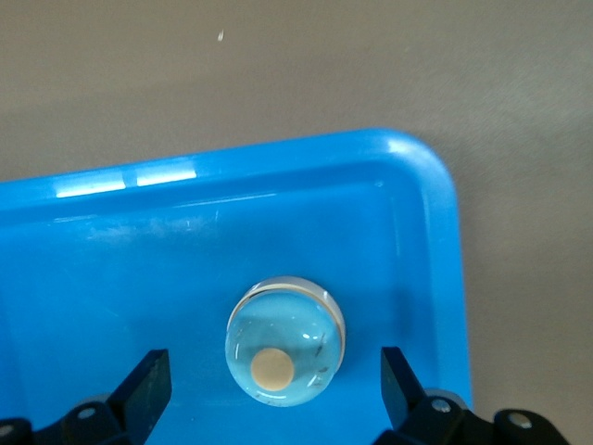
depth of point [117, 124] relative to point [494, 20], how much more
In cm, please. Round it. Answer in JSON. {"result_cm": 3}
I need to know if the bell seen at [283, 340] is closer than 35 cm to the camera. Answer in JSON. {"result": true}
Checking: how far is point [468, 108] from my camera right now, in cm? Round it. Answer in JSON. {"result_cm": 18}
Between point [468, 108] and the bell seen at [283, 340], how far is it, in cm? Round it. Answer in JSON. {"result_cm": 15}
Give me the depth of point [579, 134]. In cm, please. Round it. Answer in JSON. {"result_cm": 17}
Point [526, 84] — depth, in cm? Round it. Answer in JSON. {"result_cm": 18}
